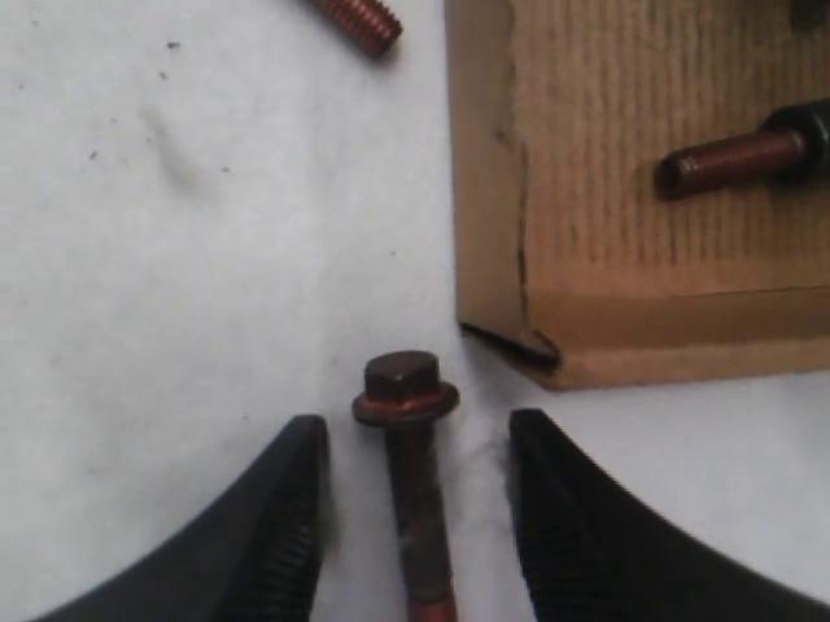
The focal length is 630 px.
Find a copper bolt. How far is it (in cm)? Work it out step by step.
Position in the image: (745, 158)
Endpoints: (656, 179), (805, 144)
Size in the image = √((805 − 656)² + (179 − 144)²) = 153 px
Physical size ≈ 3.3 cm
Depth = focal length × physical size ÷ size in the image = 630 × 3.3 ÷ 153 = 13.6 cm
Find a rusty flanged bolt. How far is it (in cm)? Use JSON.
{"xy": [407, 395], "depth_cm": 10.5}
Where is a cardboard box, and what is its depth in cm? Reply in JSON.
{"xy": [598, 284], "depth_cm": 14.2}
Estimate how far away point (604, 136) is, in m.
0.142
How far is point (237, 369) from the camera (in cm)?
12.2
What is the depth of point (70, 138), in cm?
11.2
